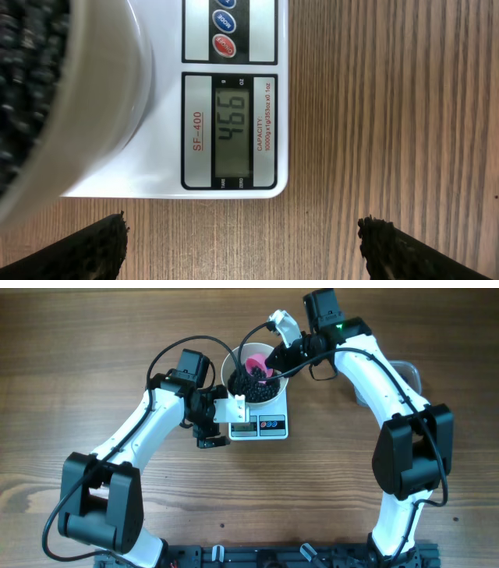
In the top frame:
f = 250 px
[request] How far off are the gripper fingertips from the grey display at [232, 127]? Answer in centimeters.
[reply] 6.7 cm
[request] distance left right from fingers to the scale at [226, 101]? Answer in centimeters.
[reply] left by 1.3 cm
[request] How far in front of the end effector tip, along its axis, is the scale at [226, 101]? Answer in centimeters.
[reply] 7.2 cm
